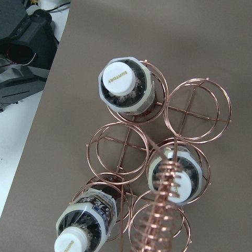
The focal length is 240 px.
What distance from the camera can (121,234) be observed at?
17.93 inches

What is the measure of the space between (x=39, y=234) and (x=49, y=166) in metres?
0.137

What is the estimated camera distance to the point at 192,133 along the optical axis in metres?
0.439

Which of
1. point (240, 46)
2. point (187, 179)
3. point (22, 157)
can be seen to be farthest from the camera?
point (22, 157)

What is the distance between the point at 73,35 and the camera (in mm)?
450

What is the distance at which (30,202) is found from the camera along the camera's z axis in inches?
18.62

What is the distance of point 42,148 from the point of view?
18.34 inches

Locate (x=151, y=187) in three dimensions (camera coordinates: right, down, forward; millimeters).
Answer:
(31, 74, 293)

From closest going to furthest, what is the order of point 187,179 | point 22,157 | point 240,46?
1. point 187,179
2. point 240,46
3. point 22,157

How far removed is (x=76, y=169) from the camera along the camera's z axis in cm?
46.2

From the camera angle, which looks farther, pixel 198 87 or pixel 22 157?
pixel 22 157

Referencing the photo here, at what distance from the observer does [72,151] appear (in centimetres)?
46.1

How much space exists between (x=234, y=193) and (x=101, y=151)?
0.254 m

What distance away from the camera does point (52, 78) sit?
0.458 meters

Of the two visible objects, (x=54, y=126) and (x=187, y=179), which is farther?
(x=54, y=126)

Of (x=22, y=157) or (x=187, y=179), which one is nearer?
(x=187, y=179)

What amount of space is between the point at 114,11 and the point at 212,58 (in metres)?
0.195

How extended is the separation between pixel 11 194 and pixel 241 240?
1.444 ft

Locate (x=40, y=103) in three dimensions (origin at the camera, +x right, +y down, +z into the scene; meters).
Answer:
(-0.161, -0.043, 0.462)

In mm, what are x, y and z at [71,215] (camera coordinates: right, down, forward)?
(-63, 102, 279)

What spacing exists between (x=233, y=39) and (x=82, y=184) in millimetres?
380

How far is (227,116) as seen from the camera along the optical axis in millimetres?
431

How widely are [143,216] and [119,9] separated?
1.243ft
